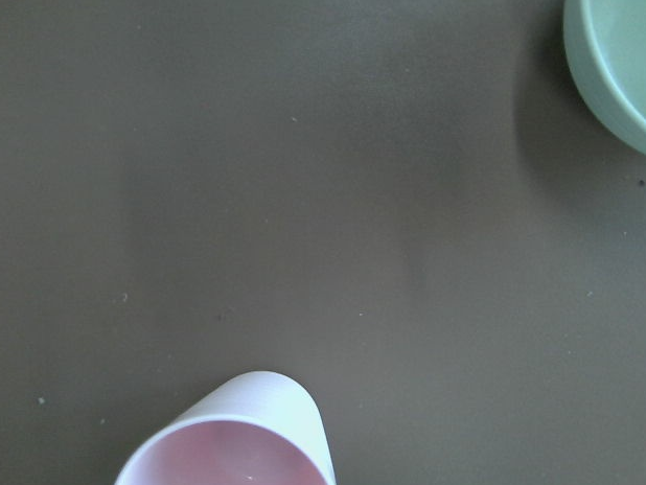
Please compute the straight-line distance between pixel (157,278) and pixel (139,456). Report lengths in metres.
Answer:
Approximately 0.10 metres.
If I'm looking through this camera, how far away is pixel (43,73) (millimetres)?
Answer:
It's about 235 millimetres away.
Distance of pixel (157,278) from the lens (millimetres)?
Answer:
Close to 236 millimetres.
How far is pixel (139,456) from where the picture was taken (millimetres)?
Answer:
Its depth is about 158 millimetres.
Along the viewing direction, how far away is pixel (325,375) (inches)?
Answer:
Somewhere near 9 inches.
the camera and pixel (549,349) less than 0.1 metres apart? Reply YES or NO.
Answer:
NO
